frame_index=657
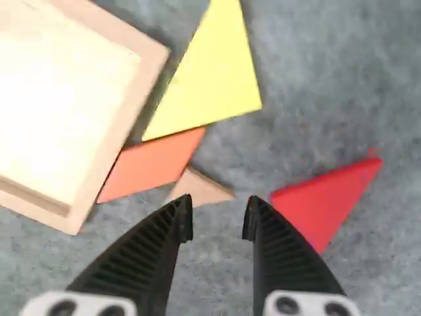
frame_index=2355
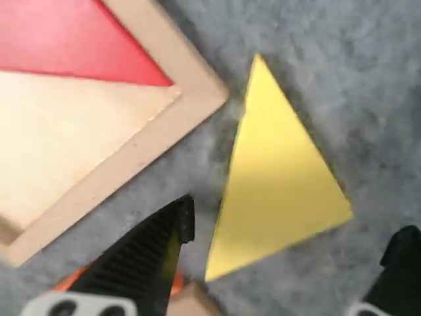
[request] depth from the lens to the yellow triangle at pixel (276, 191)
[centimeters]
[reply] By my estimate, the yellow triangle at pixel (276, 191) is 10.6 centimeters from the camera.
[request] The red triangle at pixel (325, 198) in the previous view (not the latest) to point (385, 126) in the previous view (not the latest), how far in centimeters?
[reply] Measured point to point, the red triangle at pixel (325, 198) in the previous view (not the latest) and point (385, 126) in the previous view (not the latest) are 5.4 centimeters apart.
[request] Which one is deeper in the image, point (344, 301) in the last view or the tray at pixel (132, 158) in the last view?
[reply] When the tray at pixel (132, 158) in the last view and point (344, 301) in the last view are compared by camera distance, the farther is point (344, 301) in the last view.
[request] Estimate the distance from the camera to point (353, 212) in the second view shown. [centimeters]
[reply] Seen from the camera, point (353, 212) in the second view shown lies at a depth of 10.9 centimeters.
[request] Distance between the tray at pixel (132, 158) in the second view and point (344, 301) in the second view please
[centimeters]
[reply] distance from the tray at pixel (132, 158) in the second view to point (344, 301) in the second view is roughly 11.8 centimeters
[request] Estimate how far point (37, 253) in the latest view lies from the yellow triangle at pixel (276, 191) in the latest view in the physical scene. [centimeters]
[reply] Going straight from the yellow triangle at pixel (276, 191) in the latest view to point (37, 253) in the latest view covers 11.3 centimeters.
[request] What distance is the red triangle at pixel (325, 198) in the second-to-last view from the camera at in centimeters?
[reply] The distance from the camera to the red triangle at pixel (325, 198) in the second-to-last view comes out to 17.5 centimeters.
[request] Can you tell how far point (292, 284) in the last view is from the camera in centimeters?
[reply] The range from the camera to point (292, 284) in the last view is 13.7 centimeters.
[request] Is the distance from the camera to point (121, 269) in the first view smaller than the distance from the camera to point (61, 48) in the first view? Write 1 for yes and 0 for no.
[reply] 1
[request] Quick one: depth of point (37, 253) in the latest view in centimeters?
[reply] The scene depth at point (37, 253) in the latest view is 13.7 centimeters.
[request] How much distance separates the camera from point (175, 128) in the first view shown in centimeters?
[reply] In camera coordinates, point (175, 128) in the first view shown has a depth of 15.8 centimeters.
